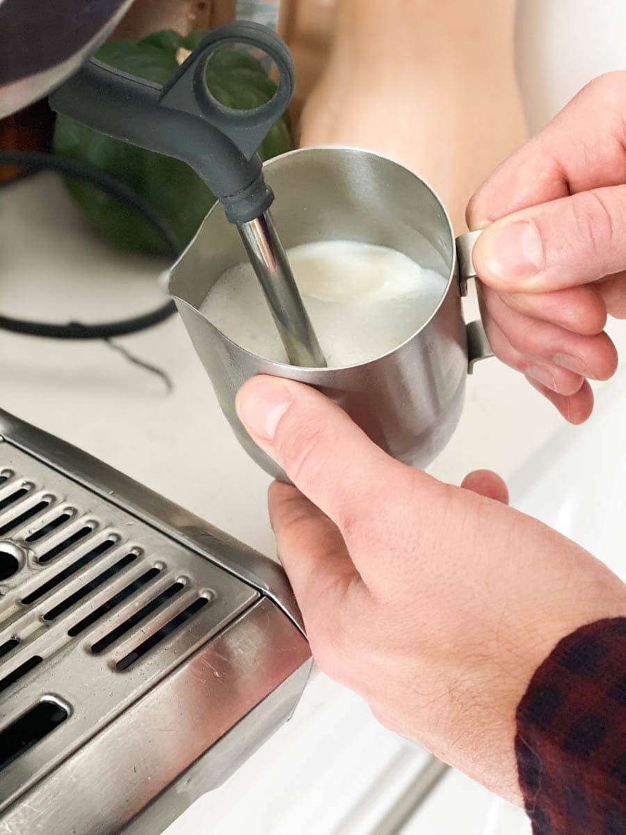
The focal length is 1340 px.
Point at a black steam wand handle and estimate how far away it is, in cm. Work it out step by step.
Location: (189, 116)
Edges: (62, 84), (264, 136)
Span in pixels = sqrt((264 - 62)^2 + (136 - 84)^2) = 209 px
Actual span: about 5.3 cm
Depth = focal length * actual span / span in pixels = 1340 * 5.3 / 209 = 34.0 cm
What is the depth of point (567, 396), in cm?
50.6
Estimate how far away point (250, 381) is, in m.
0.387
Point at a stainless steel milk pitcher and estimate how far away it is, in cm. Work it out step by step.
Location: (362, 214)
Edges: (264, 167), (445, 442)
Span in pixels = sqrt((445 - 264)^2 + (442 - 167)^2) = 329 px
Actual span: about 10.3 cm
Depth = focal length * actual span / span in pixels = 1340 * 10.3 / 329 = 42.0 cm
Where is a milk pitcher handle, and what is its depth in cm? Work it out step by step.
Location: (463, 275)
Edges: (463, 234), (471, 371)
Span in pixels = sqrt((471 - 463)^2 + (371 - 234)^2) = 137 px
Actual span: about 4.5 cm
Depth = focal length * actual span / span in pixels = 1340 * 4.5 / 137 = 44.0 cm
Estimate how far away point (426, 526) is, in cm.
37.5
